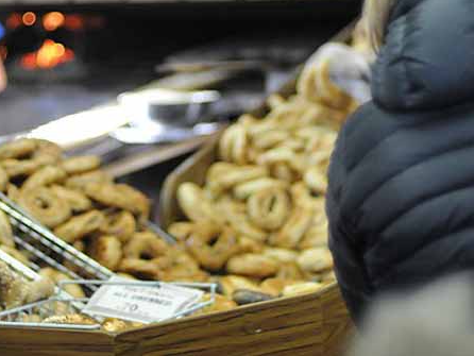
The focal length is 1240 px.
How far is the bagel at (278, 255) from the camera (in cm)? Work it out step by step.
Edges: (262, 251), (298, 258)
True size: about 11.0 cm
Size in pixels = sqrt((298 - 262)^2 + (258 - 251)^2) = 37 px
Distance from the camera = focal length * true size / size in pixels = 1240 * 11.0 / 37 = 368.6 cm
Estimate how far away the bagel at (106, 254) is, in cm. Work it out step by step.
Edges: (109, 234), (109, 269)
True size: about 9.7 cm
Size in pixels = 269 - 234 = 35 px
Distance from the camera = focal length * true size / size in pixels = 1240 * 9.7 / 35 = 343.7 cm
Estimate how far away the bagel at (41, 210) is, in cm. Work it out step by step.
Edges: (21, 191), (64, 222)
True size: about 14.8 cm
Size in pixels = sqrt((64 - 21)^2 + (222 - 191)^2) = 53 px
Distance from the camera = focal length * true size / size in pixels = 1240 * 14.8 / 53 = 346.3 cm
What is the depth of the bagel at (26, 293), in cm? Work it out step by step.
Edges: (4, 297), (54, 289)
True size: about 11.7 cm
Size in pixels = sqrt((54 - 4)^2 + (297 - 289)^2) = 51 px
Distance from the camera = focal length * true size / size in pixels = 1240 * 11.7 / 51 = 284.5 cm
